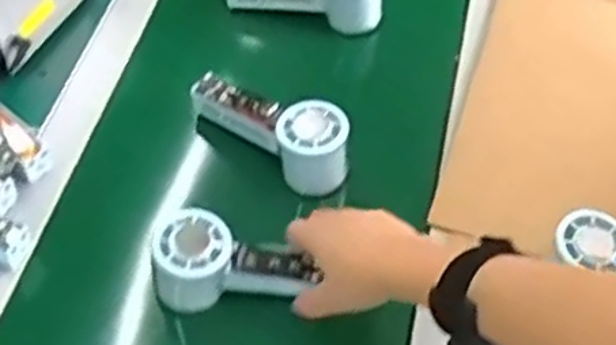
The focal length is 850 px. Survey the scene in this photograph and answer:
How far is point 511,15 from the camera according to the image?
29.34 inches

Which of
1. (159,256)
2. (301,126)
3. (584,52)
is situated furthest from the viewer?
(584,52)

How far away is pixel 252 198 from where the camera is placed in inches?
29.41

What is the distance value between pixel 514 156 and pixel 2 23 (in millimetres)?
443

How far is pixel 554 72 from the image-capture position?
71.7 centimetres

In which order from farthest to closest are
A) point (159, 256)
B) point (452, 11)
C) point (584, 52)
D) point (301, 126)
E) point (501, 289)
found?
1. point (452, 11)
2. point (584, 52)
3. point (301, 126)
4. point (159, 256)
5. point (501, 289)

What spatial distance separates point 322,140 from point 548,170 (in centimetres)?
18.4

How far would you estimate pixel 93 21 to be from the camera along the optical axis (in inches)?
33.61

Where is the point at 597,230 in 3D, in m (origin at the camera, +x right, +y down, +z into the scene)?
(0.210, 0.042, 0.620)

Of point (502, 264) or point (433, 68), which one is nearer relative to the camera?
point (502, 264)

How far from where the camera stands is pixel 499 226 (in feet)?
2.254

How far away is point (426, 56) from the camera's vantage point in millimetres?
1007

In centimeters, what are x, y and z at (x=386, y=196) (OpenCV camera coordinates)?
(9.3, 2.8, 101.1)

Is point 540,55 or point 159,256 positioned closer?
point 159,256

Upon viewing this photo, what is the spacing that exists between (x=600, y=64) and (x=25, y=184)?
1.642 feet

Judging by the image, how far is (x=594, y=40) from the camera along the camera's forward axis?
0.779 m

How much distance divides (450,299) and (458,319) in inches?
0.47

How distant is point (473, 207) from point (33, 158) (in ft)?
1.178

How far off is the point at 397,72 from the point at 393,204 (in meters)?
0.156

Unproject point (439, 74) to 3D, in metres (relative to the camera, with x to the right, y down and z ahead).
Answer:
(0.156, -0.116, 1.010)

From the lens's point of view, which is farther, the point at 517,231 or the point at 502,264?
the point at 517,231

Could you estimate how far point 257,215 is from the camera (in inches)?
29.15

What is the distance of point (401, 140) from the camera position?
3.312 ft
